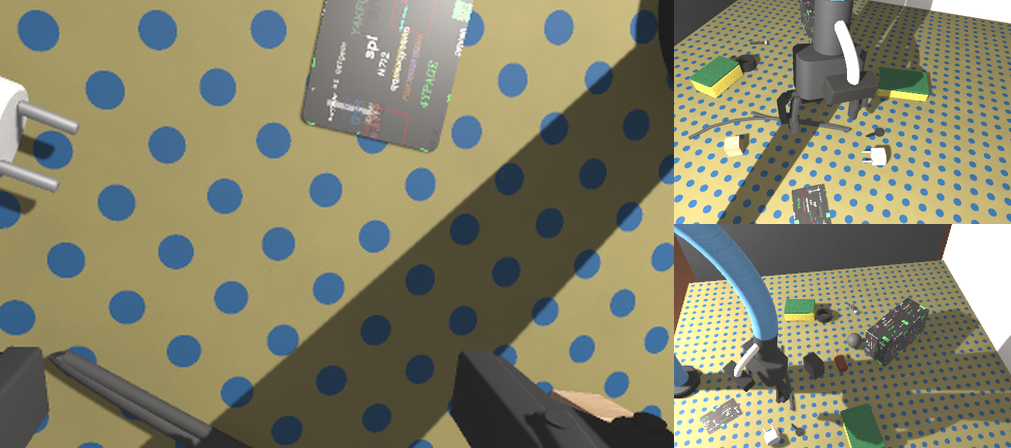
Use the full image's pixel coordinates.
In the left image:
to point at the card how must the gripper move in left right and up down
Options: right 2.0 inches, then up 3.1 inches | left 2.0 inches, then down 3.1 inches | left 2.0 inches, then up 3.1 inches | right 2.0 inches, then down 3.1 inches
right 2.0 inches, then up 3.1 inches
Along the approach direction, how far must the gripper still advance to reach the card?
Options: 3.7 inches | 2.0 inches
3.7 inches
